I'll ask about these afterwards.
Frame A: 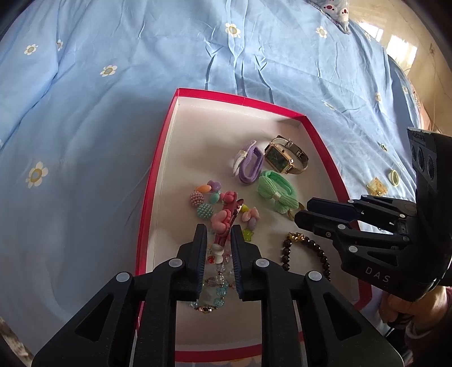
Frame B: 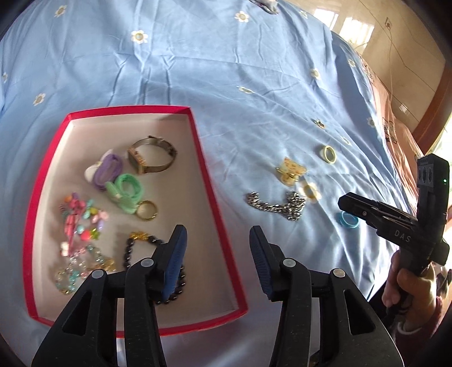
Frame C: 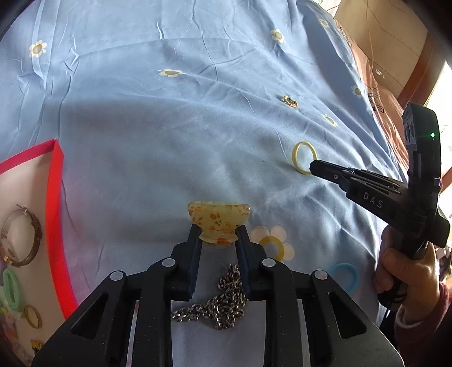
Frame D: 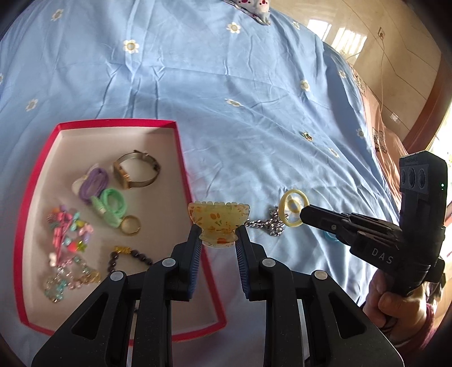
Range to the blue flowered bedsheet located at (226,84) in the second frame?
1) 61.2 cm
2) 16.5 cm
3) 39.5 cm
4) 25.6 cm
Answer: 3
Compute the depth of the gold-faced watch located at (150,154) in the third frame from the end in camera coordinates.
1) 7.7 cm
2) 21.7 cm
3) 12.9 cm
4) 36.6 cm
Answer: 2
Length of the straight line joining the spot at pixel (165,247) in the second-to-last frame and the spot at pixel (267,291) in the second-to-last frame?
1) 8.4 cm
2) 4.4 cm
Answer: 1
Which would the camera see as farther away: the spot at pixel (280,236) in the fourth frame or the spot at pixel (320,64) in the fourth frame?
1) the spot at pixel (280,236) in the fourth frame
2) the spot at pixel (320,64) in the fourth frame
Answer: 2
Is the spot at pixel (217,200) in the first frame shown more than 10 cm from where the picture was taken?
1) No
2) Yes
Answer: 2
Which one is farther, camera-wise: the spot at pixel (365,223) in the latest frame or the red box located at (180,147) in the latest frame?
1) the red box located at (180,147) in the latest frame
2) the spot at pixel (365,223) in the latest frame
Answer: 1
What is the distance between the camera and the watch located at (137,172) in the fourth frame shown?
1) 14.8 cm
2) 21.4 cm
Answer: 2
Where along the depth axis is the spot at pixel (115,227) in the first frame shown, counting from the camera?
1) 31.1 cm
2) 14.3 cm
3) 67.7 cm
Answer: 2
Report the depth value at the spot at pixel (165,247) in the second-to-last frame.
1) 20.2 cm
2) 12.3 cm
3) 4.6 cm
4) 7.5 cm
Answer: 2
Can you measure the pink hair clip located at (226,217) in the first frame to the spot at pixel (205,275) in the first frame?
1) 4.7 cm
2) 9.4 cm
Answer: 1
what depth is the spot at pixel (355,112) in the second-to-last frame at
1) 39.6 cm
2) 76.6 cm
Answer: 1
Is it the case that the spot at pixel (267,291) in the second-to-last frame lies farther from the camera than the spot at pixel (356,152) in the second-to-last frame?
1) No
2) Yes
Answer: 1
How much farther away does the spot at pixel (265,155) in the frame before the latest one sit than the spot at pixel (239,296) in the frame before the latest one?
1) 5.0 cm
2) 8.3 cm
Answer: 2
